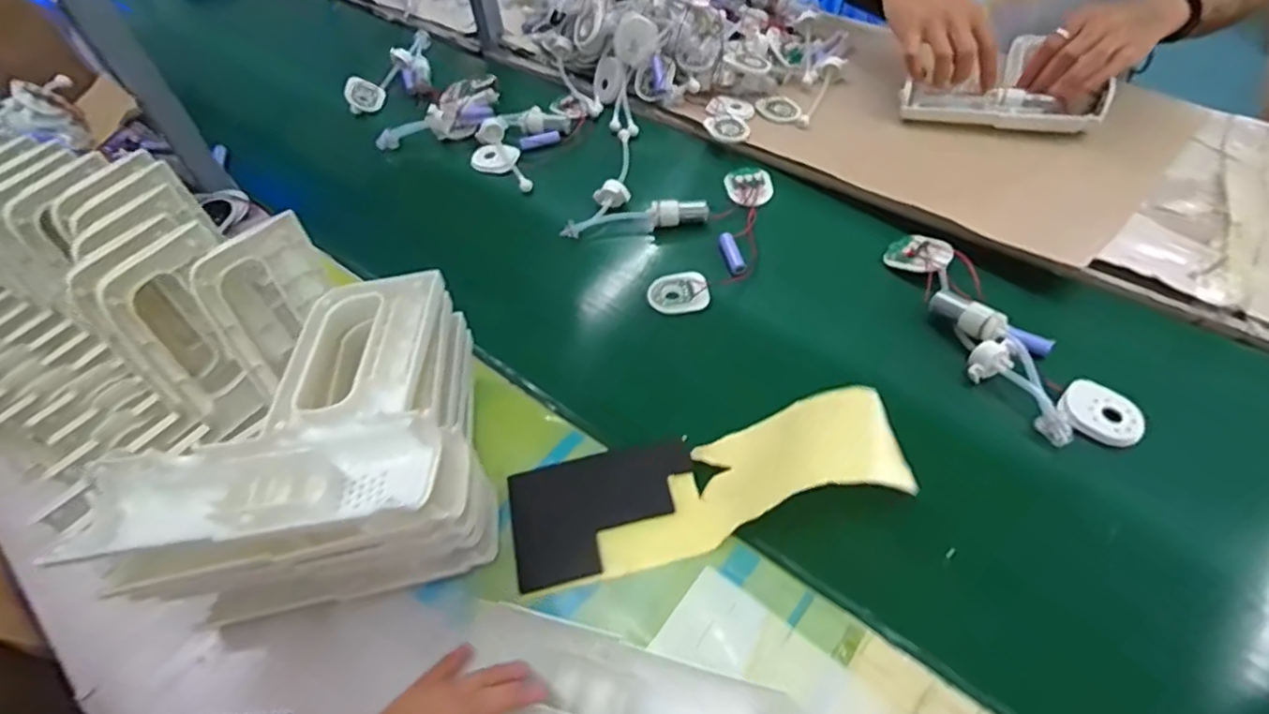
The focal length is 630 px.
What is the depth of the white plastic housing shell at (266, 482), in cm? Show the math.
Edge pixels: (38, 559), (435, 484)
Real size ≈ 25.3 cm
Apparent size = √((435 − 38)² + (559 − 484)²) = 404 px
Depth = focal length × real size / apparent size = 630 × 25.3 / 404 = 39.5 cm
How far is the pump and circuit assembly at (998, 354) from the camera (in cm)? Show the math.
Edge pixels: (889, 245), (1121, 447)
Real size ≈ 26.5 cm
Apparent size = √((1121 − 889)² + (447 − 245)²) = 308 px
Depth = focal length × real size / apparent size = 630 × 26.5 / 308 = 54.2 cm
